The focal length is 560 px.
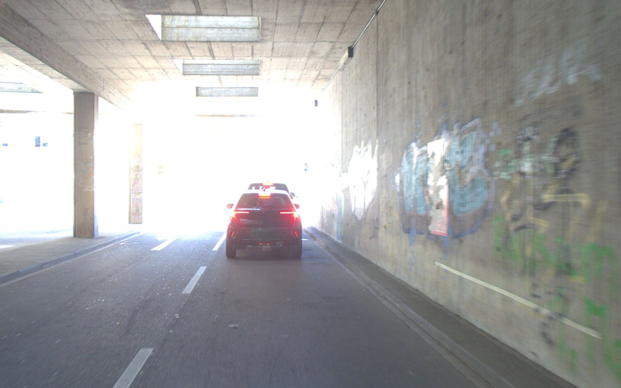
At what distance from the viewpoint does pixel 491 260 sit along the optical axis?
5.80 meters

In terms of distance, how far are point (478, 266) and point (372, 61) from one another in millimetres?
6601

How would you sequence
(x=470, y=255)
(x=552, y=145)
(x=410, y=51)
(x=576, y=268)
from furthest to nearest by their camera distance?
(x=410, y=51), (x=470, y=255), (x=552, y=145), (x=576, y=268)

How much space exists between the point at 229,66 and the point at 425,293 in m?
11.2

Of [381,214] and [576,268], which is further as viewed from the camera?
[381,214]

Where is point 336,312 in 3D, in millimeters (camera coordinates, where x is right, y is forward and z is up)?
(331, 7167, -1451)

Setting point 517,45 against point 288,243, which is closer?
point 517,45

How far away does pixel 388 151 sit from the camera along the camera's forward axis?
10.4 metres

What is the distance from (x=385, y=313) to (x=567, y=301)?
3023 millimetres

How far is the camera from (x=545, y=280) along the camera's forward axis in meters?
4.73

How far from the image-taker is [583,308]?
4.19 meters

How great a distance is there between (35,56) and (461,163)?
948cm

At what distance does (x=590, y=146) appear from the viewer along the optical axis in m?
4.12

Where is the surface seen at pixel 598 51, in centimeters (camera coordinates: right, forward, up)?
(208, 402, 99)

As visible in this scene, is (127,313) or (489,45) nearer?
(489,45)

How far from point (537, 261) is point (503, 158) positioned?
1.13m

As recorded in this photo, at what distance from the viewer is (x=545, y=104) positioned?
475 centimetres

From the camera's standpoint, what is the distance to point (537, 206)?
4899mm

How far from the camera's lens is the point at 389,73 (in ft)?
33.7

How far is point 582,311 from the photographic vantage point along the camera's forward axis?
13.8 feet

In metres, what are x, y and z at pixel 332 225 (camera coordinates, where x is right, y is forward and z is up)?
(0.70, 18.10, -0.97)

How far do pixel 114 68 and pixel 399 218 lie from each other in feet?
32.9

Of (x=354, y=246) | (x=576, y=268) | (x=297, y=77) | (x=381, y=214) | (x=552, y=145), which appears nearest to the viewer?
(x=576, y=268)
